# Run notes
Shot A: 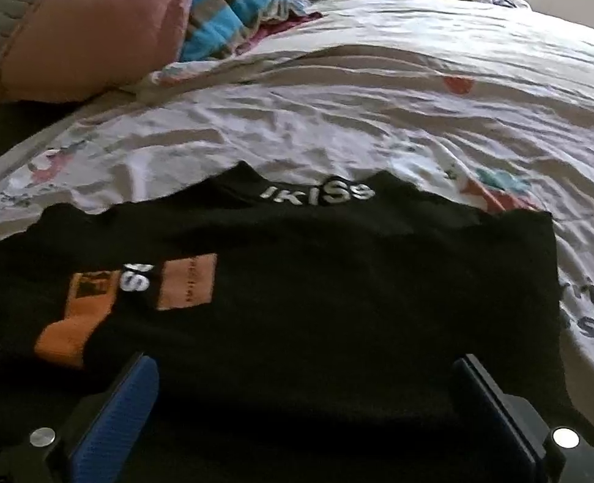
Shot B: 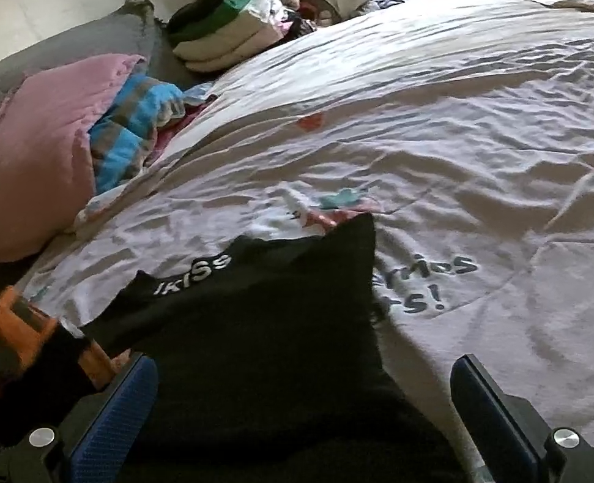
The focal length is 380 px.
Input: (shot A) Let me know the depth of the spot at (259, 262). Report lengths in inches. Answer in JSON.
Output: {"answer_in": 10.2}
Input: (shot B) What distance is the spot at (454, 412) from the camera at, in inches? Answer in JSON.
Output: {"answer_in": 6.2}
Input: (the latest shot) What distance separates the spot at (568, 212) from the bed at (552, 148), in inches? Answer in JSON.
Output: {"answer_in": 3.5}
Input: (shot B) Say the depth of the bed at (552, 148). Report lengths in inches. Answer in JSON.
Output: {"answer_in": 10.8}
